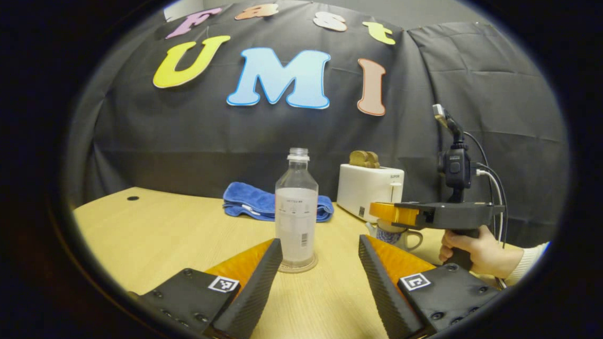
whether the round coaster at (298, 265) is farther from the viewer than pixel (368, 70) no
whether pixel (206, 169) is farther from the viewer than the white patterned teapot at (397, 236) yes
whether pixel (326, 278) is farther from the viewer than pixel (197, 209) no
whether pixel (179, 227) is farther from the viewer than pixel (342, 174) no
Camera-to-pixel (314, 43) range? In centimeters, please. The depth is 53 centimetres.
